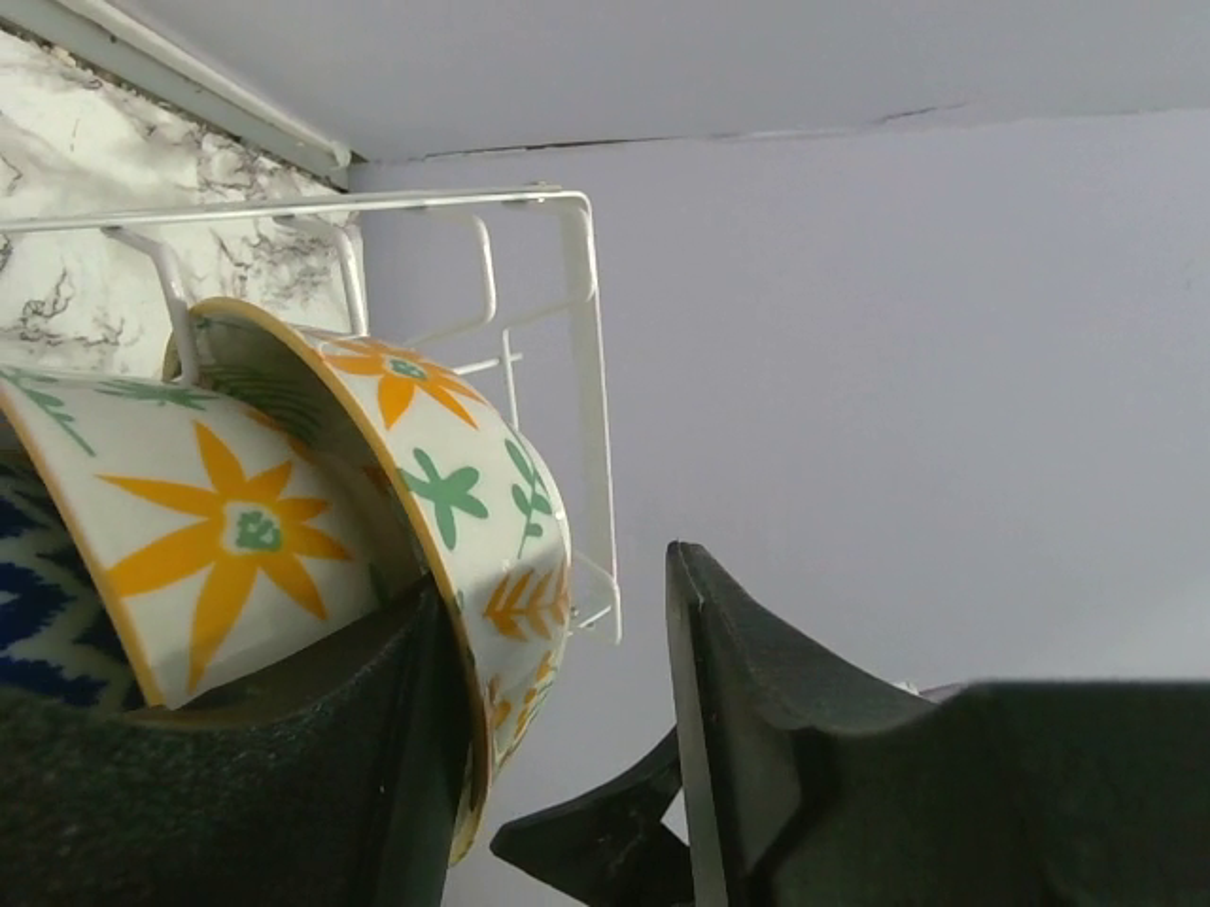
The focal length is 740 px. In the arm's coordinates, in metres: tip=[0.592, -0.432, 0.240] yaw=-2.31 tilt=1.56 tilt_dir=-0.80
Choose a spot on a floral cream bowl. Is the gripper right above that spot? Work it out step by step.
Floral cream bowl: at (473, 501)
Where the gripper would land: (564, 556)
Error right in the picture ≈ -0.028 m
Error up in the picture ≈ -0.004 m
Picture right, in the arm's axes = (cos(yaw), sin(yaw)) = (cos(-2.31), sin(-2.31)) = (-0.674, -0.739)
Picture up, in the arm's axes = (-sin(yaw), cos(yaw)) = (0.739, -0.674)
Move = error right · picture right + error up · picture up = -0.028 · (-0.674, -0.739) + (-0.004) · (0.739, -0.674) = (0.016, 0.023) m
New position = tip + move = (0.592, -0.432) + (0.016, 0.023) = (0.608, -0.409) m
Distance to move = √(0.016² + 0.023²) = 0.028 m
Lined up (within 0.02 m)? 0.028 ≥ 0.02, so no
